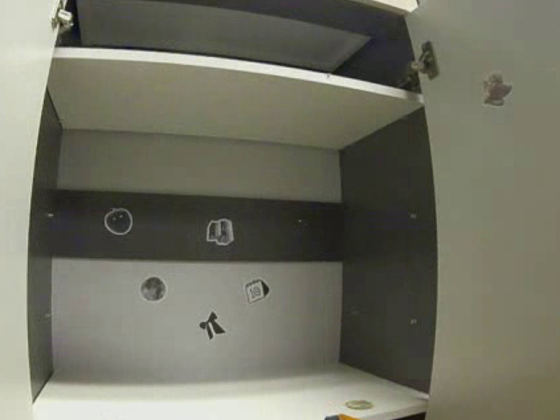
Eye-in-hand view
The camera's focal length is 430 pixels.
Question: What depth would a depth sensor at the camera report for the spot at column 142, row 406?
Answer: roughly 0.437 m

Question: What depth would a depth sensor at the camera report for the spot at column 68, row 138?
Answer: roughly 0.623 m

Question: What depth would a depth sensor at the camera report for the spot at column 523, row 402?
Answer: roughly 0.335 m

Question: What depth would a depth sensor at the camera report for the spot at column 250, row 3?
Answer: roughly 0.572 m

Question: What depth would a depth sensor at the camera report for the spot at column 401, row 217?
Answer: roughly 0.607 m

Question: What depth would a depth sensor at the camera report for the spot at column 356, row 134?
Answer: roughly 0.717 m

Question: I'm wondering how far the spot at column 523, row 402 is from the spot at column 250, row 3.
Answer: roughly 0.678 m

